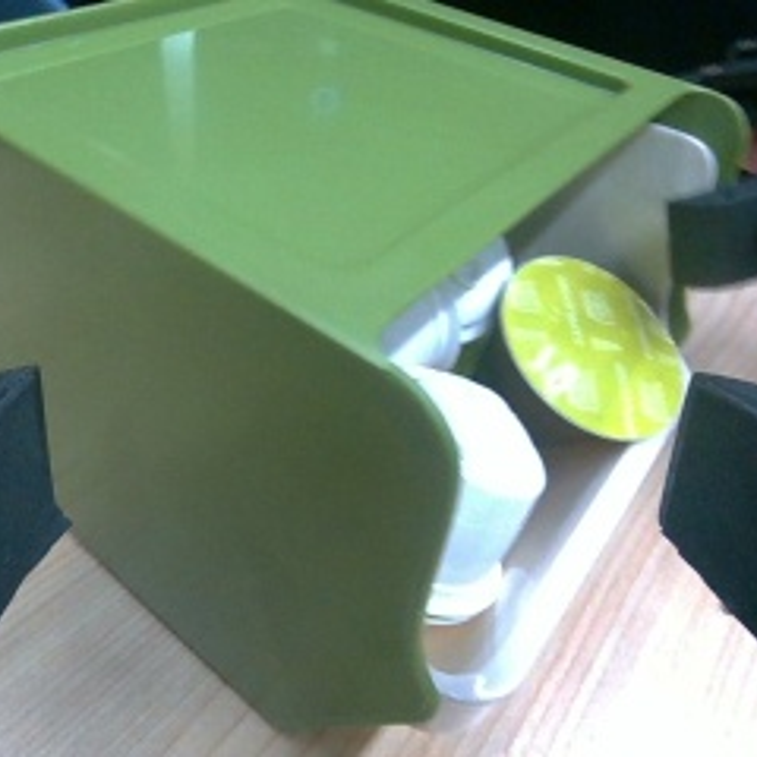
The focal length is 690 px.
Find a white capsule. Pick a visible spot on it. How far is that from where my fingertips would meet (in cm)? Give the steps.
Where the fingertips would meet: pixel (351, 424), depth ~ 11.4 cm
White capsule: pixel (484, 474), depth ~ 12.6 cm
Ahead = object depth - fingertip depth = 12.6 - 11.4 = 1.2 cm
Right of the fingertips ~ 2.6 cm
Down from the fingertips ~ 1.0 cm
Straight-line distance = sqrt(ahead**2 + right**2 + down**2) = sqrt(1.2**2 + 2.6**2 + 1.0**2) = 3.0 cm
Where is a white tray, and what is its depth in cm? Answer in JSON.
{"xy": [553, 534], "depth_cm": 15.4}
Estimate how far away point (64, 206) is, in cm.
11.1
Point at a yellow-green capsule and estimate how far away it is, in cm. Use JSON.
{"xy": [591, 348], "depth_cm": 17.1}
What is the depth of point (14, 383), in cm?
9.0
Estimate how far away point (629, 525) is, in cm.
22.8
